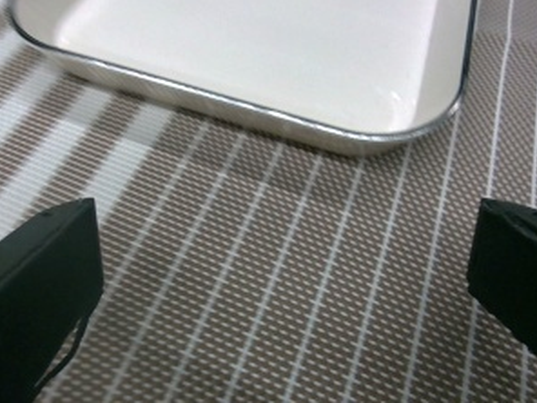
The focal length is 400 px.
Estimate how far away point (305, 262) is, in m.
0.107
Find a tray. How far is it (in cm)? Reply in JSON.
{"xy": [316, 53], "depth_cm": 14.4}
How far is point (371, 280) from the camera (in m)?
0.104
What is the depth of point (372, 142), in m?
0.106
